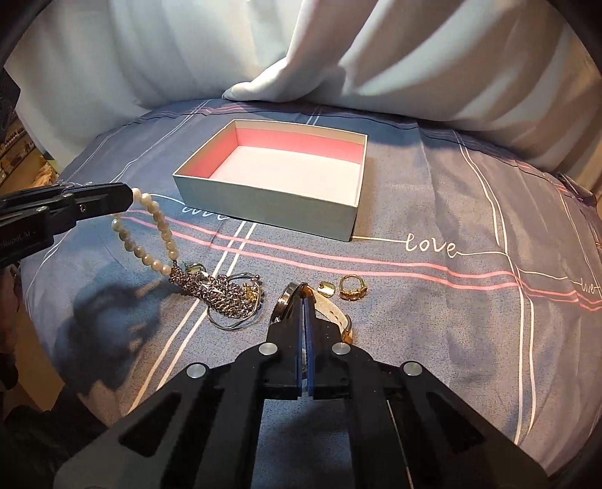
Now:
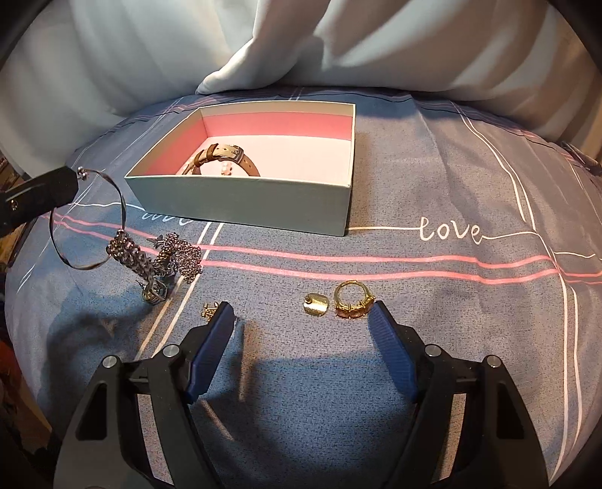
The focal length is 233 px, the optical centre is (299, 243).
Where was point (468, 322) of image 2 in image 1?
[435, 313]
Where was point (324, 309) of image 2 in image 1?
[331, 292]
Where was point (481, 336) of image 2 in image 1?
[445, 324]
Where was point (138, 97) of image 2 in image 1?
[165, 93]
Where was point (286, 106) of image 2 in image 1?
[310, 129]
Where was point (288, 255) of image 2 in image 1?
[307, 253]
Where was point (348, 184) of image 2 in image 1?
[355, 204]
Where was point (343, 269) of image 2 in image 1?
[346, 266]
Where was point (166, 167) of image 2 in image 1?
[205, 170]
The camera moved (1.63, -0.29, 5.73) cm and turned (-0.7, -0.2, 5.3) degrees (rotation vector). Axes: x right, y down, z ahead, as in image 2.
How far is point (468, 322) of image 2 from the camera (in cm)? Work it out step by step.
Match in image 1: (435, 313)
Lens distortion: too large to triangulate
Depth by eye ≈ 11.1 cm
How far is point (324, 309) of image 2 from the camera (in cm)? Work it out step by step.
Match in image 1: (331, 292)
Lens distortion: small
Without the rotation = (331, 292) rotated by (0.7, 0.2, -5.3) degrees = (336, 286)
Parallax in y = 286 - 309 = -23 px
Pixels from centre = 286 - 243 = 43 px
Depth = (focal length × move down - pixels from centre × move ahead) / parallax = (233 × (-0.29) - 43 × 5.73) / (-23) = (-67.57 - 246.39) / (-23) = -313.96 / (-23) = 13.7 cm
